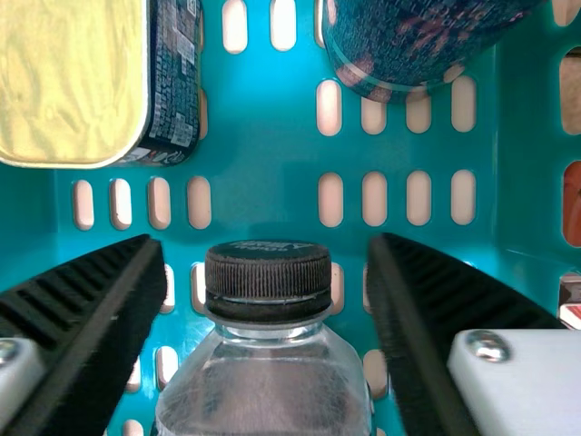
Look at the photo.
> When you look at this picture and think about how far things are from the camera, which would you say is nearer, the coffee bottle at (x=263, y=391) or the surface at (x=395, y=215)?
the coffee bottle at (x=263, y=391)
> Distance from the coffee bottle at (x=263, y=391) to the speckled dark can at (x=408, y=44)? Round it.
approx. 10 centimetres
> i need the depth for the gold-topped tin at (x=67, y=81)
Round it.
approx. 10 centimetres
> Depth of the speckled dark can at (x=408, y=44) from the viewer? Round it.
approx. 9 centimetres
